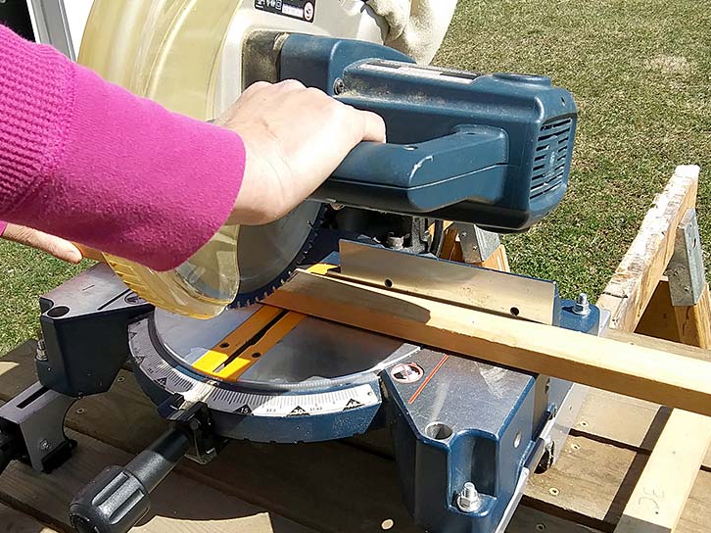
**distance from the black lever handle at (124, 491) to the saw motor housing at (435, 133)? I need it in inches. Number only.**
13.7

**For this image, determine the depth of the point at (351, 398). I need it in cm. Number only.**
96.6

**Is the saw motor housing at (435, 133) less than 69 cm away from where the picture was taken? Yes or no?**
No.

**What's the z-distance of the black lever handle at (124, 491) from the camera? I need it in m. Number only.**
0.914

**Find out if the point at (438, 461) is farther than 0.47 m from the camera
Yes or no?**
Yes.

